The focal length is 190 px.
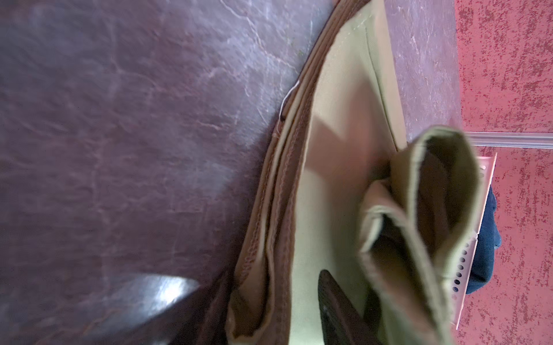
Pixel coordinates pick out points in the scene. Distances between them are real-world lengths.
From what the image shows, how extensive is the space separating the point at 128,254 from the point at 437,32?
1.362 feet

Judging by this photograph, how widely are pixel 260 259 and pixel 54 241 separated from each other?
0.225ft

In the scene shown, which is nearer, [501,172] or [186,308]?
[186,308]

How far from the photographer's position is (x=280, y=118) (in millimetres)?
105

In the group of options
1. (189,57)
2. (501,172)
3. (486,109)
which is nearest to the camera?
(189,57)

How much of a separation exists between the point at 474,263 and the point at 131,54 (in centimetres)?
57.1

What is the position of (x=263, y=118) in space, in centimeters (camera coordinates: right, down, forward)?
(-0.6, -2.5, 9.8)

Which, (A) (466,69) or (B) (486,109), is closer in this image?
(A) (466,69)

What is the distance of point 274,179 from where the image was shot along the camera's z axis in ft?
0.334

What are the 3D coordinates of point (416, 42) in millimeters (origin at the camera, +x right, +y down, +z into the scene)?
(169, -143, 229)

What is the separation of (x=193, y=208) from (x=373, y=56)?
159mm

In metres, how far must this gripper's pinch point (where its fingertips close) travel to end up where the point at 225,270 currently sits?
0.024

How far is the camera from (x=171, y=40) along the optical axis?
6.8cm

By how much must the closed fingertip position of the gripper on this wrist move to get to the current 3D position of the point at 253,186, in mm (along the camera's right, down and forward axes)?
(-11, -43, 5)

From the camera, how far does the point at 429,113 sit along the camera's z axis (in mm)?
316

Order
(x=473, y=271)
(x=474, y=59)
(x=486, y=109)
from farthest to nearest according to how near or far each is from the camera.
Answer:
(x=486, y=109)
(x=474, y=59)
(x=473, y=271)

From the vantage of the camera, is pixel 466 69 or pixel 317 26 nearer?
pixel 317 26

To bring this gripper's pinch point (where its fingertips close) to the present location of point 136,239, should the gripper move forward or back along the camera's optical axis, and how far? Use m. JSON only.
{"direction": "back", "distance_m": 0.026}

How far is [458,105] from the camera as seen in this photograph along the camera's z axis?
1.631ft

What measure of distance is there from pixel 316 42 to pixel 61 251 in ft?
0.461

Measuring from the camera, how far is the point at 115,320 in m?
0.069

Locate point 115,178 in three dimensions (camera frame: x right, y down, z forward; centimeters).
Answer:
(-5.2, 0.2, 6.3)

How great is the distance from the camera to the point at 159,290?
0.253 ft

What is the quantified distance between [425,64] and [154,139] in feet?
1.125

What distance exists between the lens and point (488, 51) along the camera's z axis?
39.7 centimetres

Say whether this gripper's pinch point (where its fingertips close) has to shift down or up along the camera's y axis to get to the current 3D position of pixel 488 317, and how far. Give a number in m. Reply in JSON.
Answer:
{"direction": "down", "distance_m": 0.335}

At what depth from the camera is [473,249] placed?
375 mm
